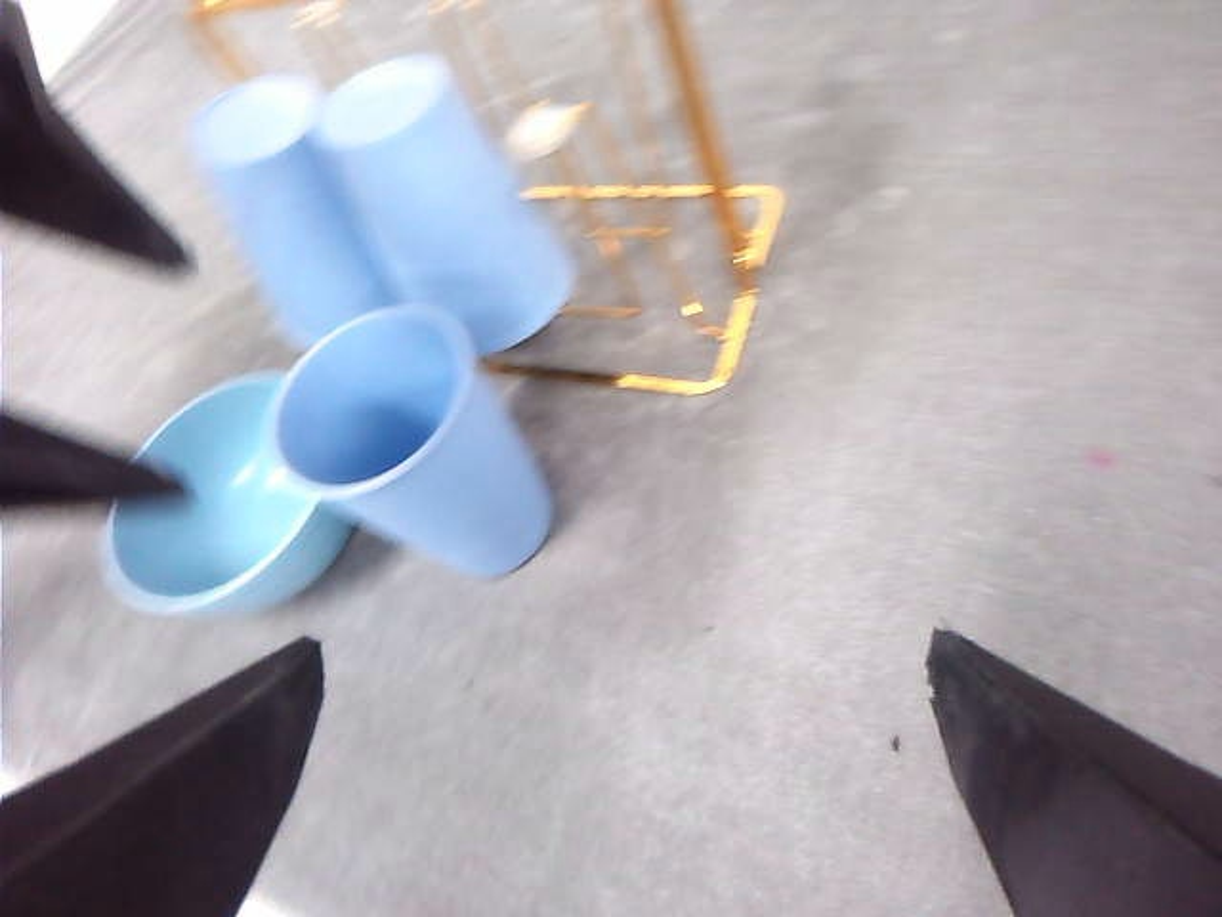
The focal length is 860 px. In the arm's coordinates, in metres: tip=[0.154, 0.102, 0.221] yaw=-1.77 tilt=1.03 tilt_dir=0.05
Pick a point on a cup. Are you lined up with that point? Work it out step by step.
Cup: at (392, 428)
Going straight down, the gripper lands at: (864, 888)
Error right in the picture ≈ -0.161 m
Error up in the picture ≈ 0.175 m
Picture right, in the arm's axes = (cos(yaw), sin(yaw)) = (cos(-1.77), sin(-1.77)) = (-0.198, -0.980)
Picture up, in the arm's axes = (-sin(yaw), cos(yaw)) = (0.980, -0.198)
Move = error right × picture right + error up × picture up = -0.161 × (-0.198, -0.980) + 0.175 × (0.980, -0.198) = (0.203, 0.123) m
New position = tip + move = (0.154, 0.102) + (0.203, 0.123) = (0.357, 0.225) m
Length of the move = √(0.203² + 0.123²) = 0.237 m
Lined up (within 0.02 m)? 0.237 ≥ 0.02, so no
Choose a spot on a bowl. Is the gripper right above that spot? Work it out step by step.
Bowl: at (249, 539)
Going straight down, the gripper lands at: (864, 888)
Error right in the picture ≈ -0.272 m
Error up in the picture ≈ 0.166 m
Picture right, in the arm's axes = (cos(yaw), sin(yaw)) = (cos(-1.77), sin(-1.77)) = (-0.198, -0.980)
Picture up, in the arm's axes = (-sin(yaw), cos(yaw)) = (0.980, -0.198)
Move = error right × picture right + error up × picture up = -0.272 × (-0.198, -0.980) + 0.166 × (0.980, -0.198) = (0.217, 0.234) m
New position = tip + move = (0.154, 0.102) + (0.217, 0.234) = (0.371, 0.336) m
Length of the move = √(0.217² + 0.234²) = 0.319 m
Lined up (within 0.02 m)? 0.319 ≥ 0.02, so no
